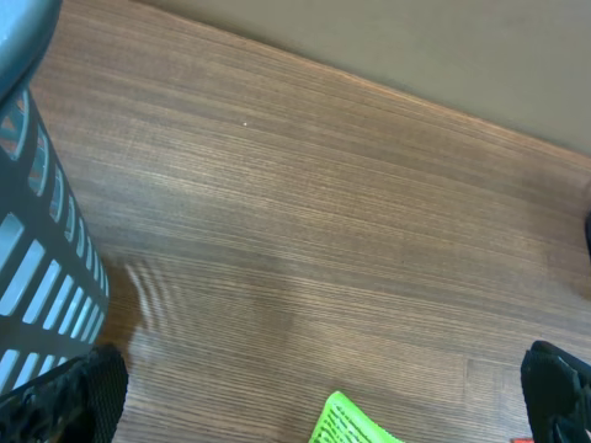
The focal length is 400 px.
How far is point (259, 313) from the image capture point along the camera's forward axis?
33.9cm

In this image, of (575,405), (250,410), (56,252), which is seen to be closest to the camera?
(575,405)

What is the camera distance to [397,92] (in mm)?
456

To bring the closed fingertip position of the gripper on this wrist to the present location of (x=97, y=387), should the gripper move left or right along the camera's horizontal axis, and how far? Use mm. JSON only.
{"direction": "left", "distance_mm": 48}

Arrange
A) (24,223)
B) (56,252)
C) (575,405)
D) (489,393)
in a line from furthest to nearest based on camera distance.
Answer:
(489,393) → (56,252) → (24,223) → (575,405)

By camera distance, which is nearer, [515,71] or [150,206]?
[150,206]

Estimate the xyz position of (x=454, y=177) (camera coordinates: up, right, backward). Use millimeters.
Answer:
(48, 174, -424)

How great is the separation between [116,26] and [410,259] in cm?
38.4

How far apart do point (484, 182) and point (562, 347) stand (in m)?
0.184

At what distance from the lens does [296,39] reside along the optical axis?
438 mm

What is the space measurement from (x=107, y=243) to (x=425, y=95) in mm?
369

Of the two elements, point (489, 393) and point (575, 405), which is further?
point (489, 393)

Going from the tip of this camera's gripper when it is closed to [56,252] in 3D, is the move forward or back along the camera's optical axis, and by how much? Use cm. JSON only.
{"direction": "forward", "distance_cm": 9.3}

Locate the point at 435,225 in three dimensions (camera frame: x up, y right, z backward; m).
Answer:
(-0.004, 0.142, -0.397)

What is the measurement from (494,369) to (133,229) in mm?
344

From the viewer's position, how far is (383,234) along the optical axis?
385 millimetres

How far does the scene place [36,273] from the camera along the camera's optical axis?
0.564ft

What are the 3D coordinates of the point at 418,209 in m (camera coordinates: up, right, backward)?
(0.012, 0.126, -0.401)

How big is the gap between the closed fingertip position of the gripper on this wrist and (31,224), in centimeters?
12.7

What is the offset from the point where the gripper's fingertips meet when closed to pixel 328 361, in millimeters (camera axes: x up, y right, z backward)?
(-83, 21, -237)

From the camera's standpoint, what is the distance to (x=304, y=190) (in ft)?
1.278

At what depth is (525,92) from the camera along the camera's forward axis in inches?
16.51

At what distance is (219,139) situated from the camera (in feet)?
1.300

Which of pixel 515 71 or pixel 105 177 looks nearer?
pixel 105 177

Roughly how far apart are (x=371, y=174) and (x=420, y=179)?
55 millimetres

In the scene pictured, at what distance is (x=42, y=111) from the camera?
1.241ft

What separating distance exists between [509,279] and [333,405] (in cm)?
22.2
